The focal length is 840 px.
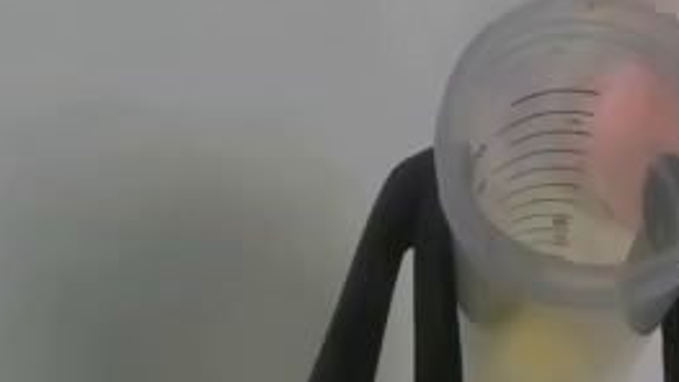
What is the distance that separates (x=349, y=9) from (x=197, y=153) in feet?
0.26

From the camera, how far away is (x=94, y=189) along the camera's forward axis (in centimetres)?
31.3

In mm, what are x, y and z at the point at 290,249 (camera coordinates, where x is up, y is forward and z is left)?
(-21, 302, 16)

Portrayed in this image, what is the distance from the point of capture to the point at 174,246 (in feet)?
1.00

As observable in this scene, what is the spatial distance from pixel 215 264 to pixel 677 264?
0.759 ft

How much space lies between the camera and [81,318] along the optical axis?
300 millimetres

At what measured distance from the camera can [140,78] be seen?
1.065ft

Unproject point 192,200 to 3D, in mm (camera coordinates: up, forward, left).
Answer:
(-3, 310, 50)

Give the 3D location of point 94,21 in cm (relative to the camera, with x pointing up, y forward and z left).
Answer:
(6.2, 33.3, 8.9)

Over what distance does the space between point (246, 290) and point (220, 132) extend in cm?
5.9

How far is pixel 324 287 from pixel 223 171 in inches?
2.21

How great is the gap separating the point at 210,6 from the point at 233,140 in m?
0.06

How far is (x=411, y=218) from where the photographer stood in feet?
0.37

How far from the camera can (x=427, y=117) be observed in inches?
12.40

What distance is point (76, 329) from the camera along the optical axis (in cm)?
29.9

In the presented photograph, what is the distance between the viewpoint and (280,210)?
12.07 inches

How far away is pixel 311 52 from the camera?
324 millimetres

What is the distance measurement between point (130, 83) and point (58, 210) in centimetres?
5.2
